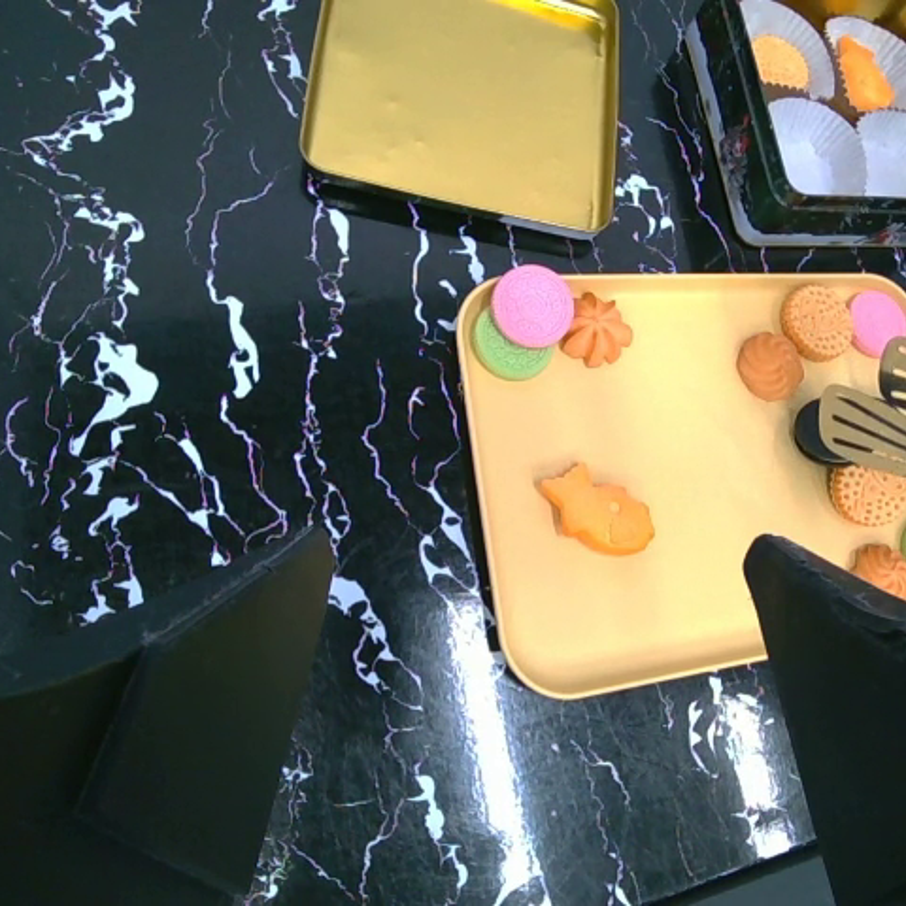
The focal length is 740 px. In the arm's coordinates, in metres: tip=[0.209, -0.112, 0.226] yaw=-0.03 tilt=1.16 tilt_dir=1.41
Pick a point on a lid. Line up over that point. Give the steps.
Lid: at (463, 104)
Spot straight below the gripper: (411, 617)
Gap right in the image ≈ 0.011 m
Gap up in the image ≈ 0.293 m
Image right, in the arm's axes = (cos(yaw), sin(yaw)) = (cos(-0.03), sin(-0.03)) = (1.000, -0.030)
Image up, in the arm's axes = (-sin(yaw), cos(yaw)) = (0.030, 1.000)
Move = gap right * image right + gap up * image up = 0.011 * (1.000, -0.030) + 0.293 * (0.030, 1.000) = (0.020, 0.293) m
Goal = tip + move = (0.209, -0.112) + (0.020, 0.293) = (0.229, 0.181) m
Length of the move = sqrt(0.020^2 + 0.293^2) = 0.294 m
Lined up to begin with (within 0.02 m)? 0.294 >= 0.02, so no
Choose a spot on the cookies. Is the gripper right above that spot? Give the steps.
Cookies: at (597, 510)
Spot straight below the gripper: (411, 617)
Gap right in the image ≈ 0.088 m
Gap up in the image ≈ 0.055 m
Image right, in the arm's axes = (cos(yaw), sin(yaw)) = (cos(-0.03), sin(-0.03)) = (1.000, -0.030)
Image up, in the arm's axes = (-sin(yaw), cos(yaw)) = (0.030, 1.000)
Move = gap right * image right + gap up * image up = 0.088 * (1.000, -0.030) + 0.055 * (0.030, 1.000) = (0.090, 0.052) m
Goal = tip + move = (0.209, -0.112) + (0.090, 0.052) = (0.299, -0.060) m
Length of the move = sqrt(0.090^2 + 0.052^2) = 0.104 m
Lined up (within 0.02 m)? 0.104 >= 0.02, so no
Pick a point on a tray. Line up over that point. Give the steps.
Tray: at (699, 491)
Spot straight below the gripper: (411, 617)
Gap right in the image ≈ 0.154 m
Gap up in the image ≈ 0.074 m
Image right, in the arm's axes = (cos(yaw), sin(yaw)) = (cos(-0.03), sin(-0.03)) = (1.000, -0.030)
Image up, in the arm's axes = (-sin(yaw), cos(yaw)) = (0.030, 1.000)
Move = gap right * image right + gap up * image up = 0.154 * (1.000, -0.030) + 0.074 * (0.030, 1.000) = (0.156, 0.069) m
Goal = tip + move = (0.209, -0.112) + (0.156, 0.069) = (0.365, -0.043) m
Length of the move = sqrt(0.156^2 + 0.069^2) = 0.171 m
Lined up to begin with (within 0.02 m)? 0.171 >= 0.02, so no
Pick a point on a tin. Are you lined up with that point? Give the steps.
Tin: at (850, 227)
Spot straight below the gripper: (411, 617)
Gap right in the image ≈ 0.250 m
Gap up in the image ≈ 0.242 m
Image right, in the arm's axes = (cos(yaw), sin(yaw)) = (cos(-0.03), sin(-0.03)) = (1.000, -0.030)
Image up, in the arm's axes = (-sin(yaw), cos(yaw)) = (0.030, 1.000)
Move = gap right * image right + gap up * image up = 0.250 * (1.000, -0.030) + 0.242 * (0.030, 1.000) = (0.257, 0.234) m
Goal = tip + move = (0.209, -0.112) + (0.257, 0.234) = (0.466, 0.122) m
Length of the move = sqrt(0.257^2 + 0.234^2) = 0.348 m
Lined up (within 0.02 m)? 0.348 >= 0.02, so no
